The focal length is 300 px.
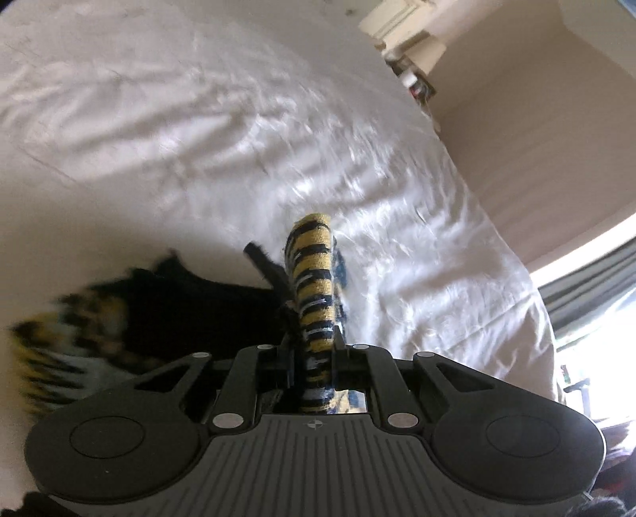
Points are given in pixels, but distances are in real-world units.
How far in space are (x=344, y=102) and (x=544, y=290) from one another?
1.470 metres

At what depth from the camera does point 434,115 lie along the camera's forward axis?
181.1cm

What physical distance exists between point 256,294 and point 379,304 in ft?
0.640

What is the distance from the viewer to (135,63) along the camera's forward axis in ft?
0.933

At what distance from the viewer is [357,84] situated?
76.5cm

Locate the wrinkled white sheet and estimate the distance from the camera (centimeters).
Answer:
(198, 119), 32.2 centimeters

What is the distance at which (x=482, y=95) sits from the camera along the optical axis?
1.540 meters

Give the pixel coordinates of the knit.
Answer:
[313,255]

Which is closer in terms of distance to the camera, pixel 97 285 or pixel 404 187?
pixel 97 285

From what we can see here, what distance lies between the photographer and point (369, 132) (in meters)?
0.649

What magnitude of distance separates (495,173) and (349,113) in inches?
54.41

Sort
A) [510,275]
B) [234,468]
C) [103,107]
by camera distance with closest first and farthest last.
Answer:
[234,468], [103,107], [510,275]

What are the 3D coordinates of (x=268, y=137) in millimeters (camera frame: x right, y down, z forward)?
(-65, -185, 389)

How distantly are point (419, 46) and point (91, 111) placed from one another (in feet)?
5.751

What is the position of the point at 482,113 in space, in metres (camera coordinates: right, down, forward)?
(1.150, -1.036, 1.560)

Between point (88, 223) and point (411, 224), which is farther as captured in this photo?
point (411, 224)

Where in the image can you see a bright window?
(596, 317)

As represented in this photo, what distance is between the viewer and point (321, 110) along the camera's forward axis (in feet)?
1.794

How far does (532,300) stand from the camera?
2.019 feet

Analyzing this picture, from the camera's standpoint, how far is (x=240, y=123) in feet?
1.198

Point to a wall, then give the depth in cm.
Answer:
[536, 119], 123.6 cm
